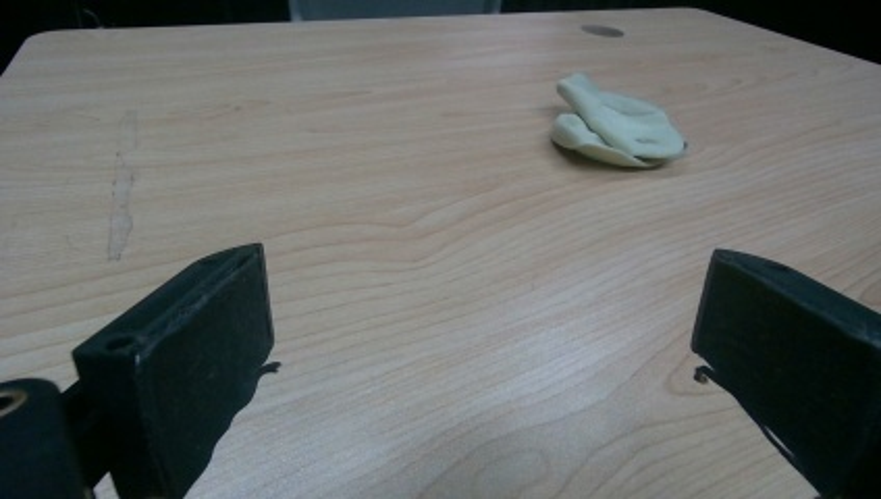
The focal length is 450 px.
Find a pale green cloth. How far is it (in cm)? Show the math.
Pixel: (620, 129)
Edge pixels: (573, 111), (680, 156)
Size in the image = √((680 - 573)² + (156 - 111)²) = 116 px
Physical size ≈ 7.4 cm
Depth = focal length · physical size / size in the image = 450 · 7.4 / 116 = 28.7 cm
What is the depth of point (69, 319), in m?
0.162
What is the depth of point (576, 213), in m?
0.234
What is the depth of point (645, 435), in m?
0.142
